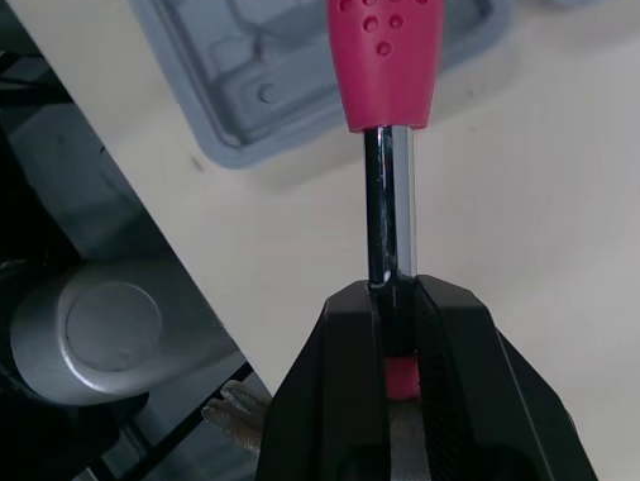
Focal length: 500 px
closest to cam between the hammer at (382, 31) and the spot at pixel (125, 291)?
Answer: the hammer at (382, 31)
